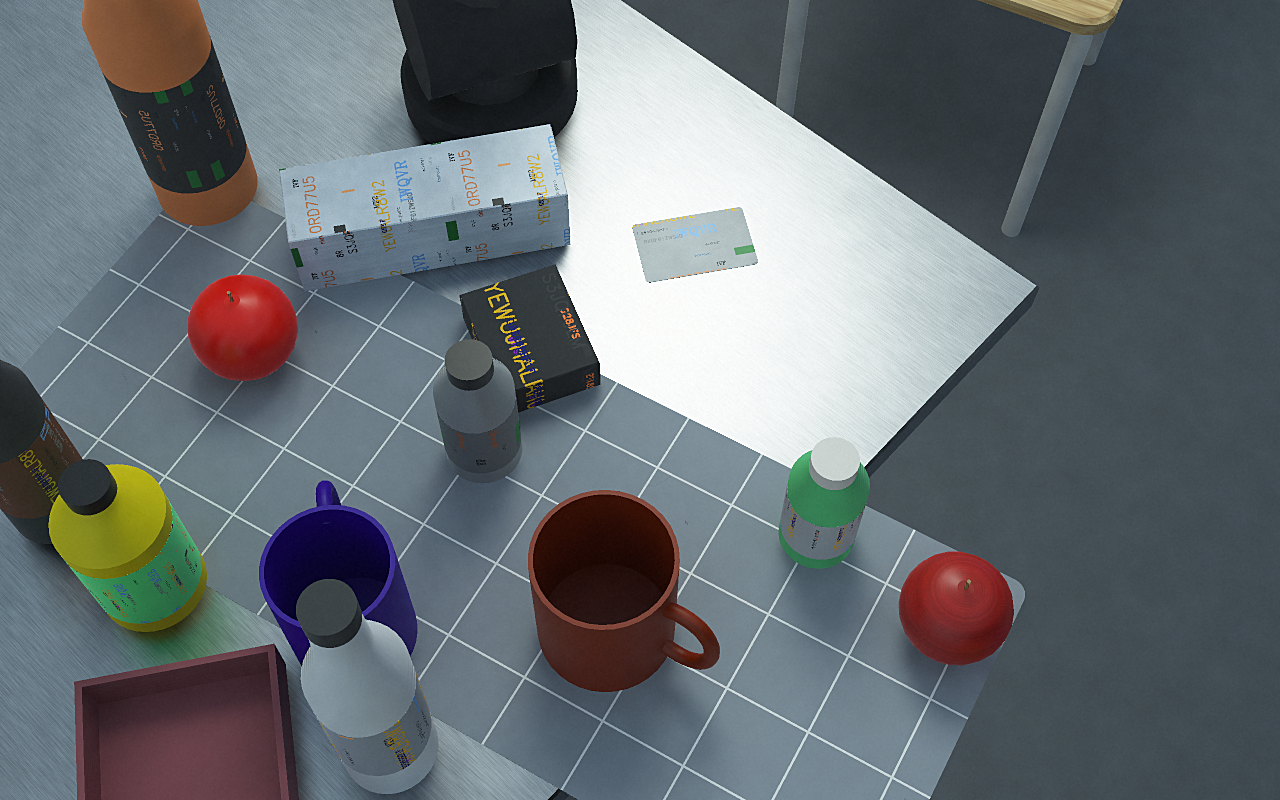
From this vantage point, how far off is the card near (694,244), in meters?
1.141
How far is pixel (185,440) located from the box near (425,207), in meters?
0.233
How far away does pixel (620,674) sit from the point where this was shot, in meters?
0.943
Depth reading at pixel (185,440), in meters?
1.056
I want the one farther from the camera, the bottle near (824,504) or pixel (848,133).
pixel (848,133)
